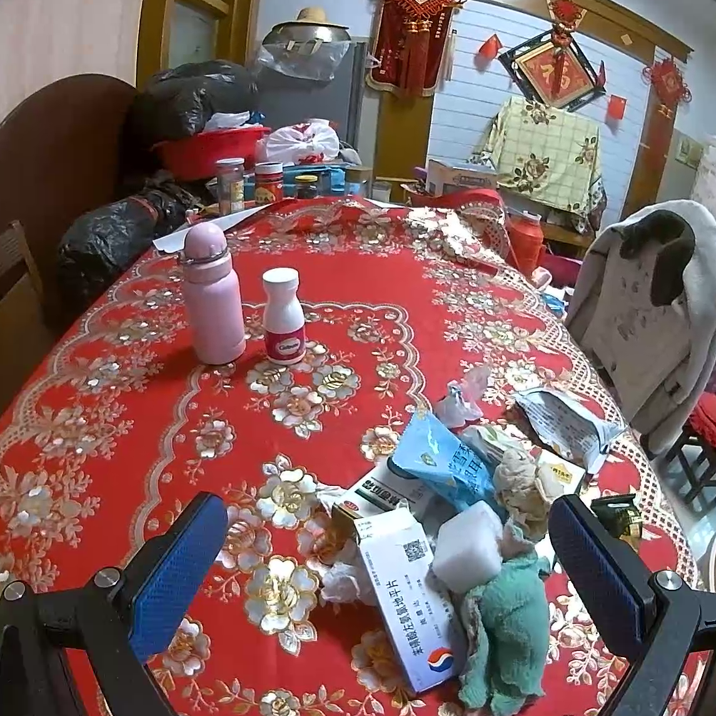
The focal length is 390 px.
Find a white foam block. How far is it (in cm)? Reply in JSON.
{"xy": [469, 544], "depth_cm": 22.3}
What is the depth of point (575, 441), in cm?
37.7
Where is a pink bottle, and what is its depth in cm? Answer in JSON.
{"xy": [212, 297], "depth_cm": 38.4}
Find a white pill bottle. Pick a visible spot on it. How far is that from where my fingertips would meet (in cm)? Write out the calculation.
Where the fingertips would meet: at (387, 494), depth ≈ 13.1 cm
White pill bottle: at (284, 316), depth ≈ 41.3 cm
Forward = object depth − fingertip depth = 41.3 − 13.1 = 28.2 cm
Right of the fingertips ≈ -11.4 cm
Down from the fingertips ≈ -12.1 cm
Total distance = √(forward² + right² + down²) = √(28.2² + (-11.4)² + (-12.1)²) = 32.7 cm
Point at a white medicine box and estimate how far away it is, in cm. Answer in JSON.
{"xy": [406, 598], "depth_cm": 21.7}
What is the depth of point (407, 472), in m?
0.278
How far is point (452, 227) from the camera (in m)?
0.810
